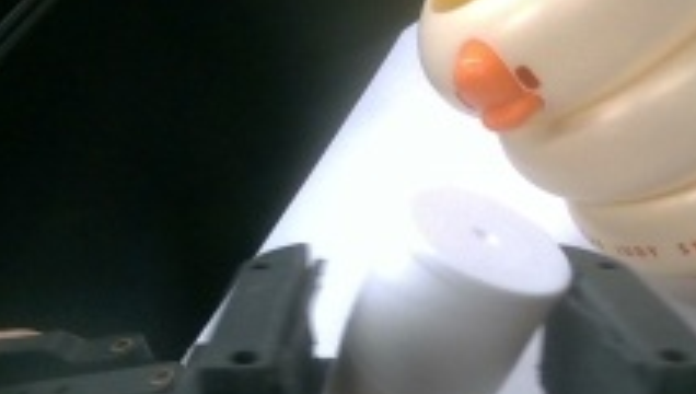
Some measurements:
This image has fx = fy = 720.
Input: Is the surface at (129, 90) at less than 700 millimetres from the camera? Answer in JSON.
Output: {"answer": false}
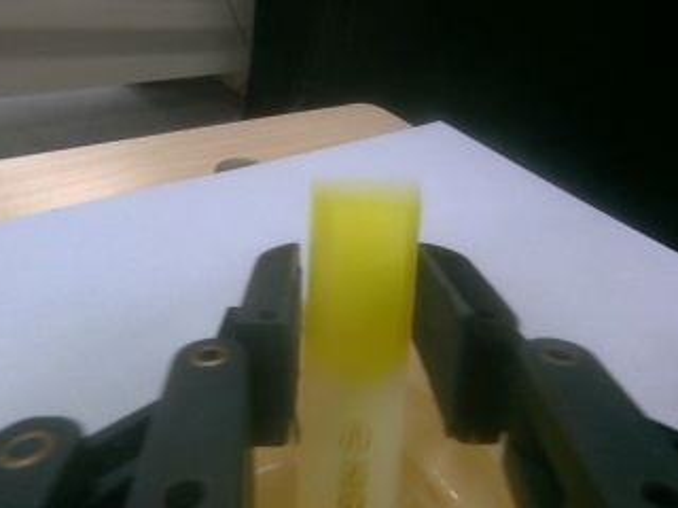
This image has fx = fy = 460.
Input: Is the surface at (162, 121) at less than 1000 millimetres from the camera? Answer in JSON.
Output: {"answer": false}
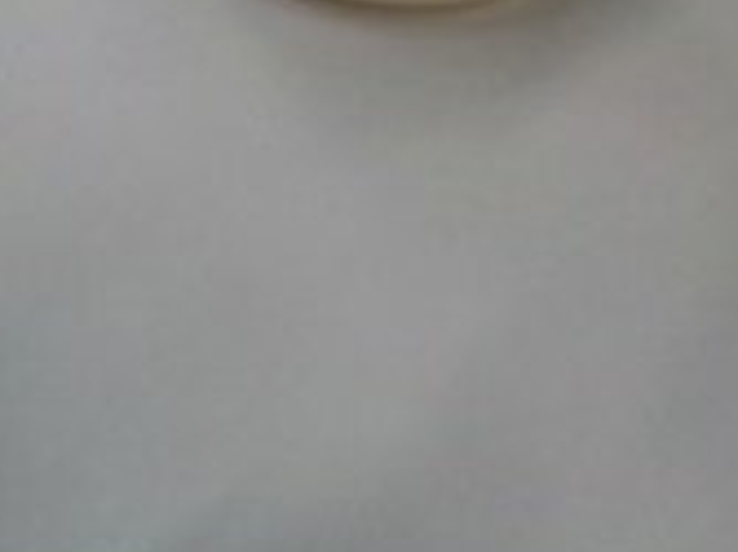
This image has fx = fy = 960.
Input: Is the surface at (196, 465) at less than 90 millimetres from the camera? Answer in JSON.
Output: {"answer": false}
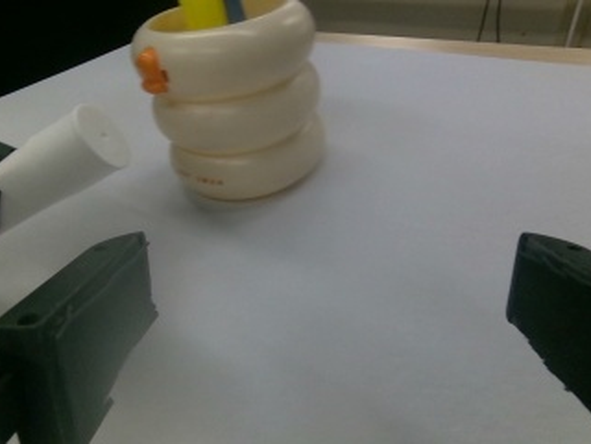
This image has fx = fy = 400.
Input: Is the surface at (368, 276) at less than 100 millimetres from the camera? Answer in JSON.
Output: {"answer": false}
